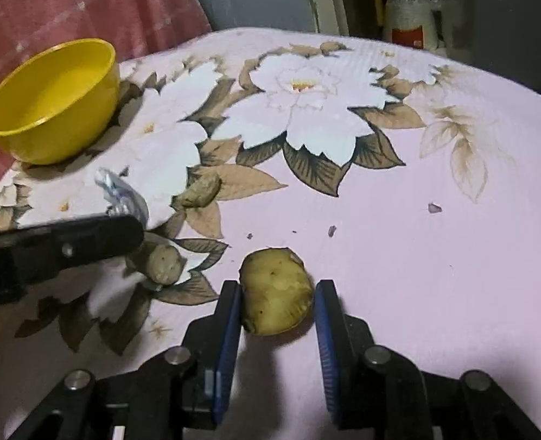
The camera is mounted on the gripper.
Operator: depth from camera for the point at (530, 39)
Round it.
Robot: 65 centimetres
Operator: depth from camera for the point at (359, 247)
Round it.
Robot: 14 centimetres
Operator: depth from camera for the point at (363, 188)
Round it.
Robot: 16 centimetres
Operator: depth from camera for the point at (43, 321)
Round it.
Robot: 15 centimetres
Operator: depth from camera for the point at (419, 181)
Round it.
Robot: 15 centimetres
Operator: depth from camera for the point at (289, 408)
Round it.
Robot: 11 centimetres
